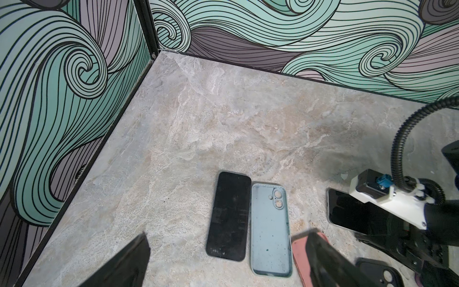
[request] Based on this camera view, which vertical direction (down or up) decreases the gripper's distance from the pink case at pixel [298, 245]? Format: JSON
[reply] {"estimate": "down"}
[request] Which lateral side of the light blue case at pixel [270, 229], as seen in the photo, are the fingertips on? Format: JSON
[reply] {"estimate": "left"}
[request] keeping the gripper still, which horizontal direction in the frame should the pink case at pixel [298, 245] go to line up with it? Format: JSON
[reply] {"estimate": "left"}
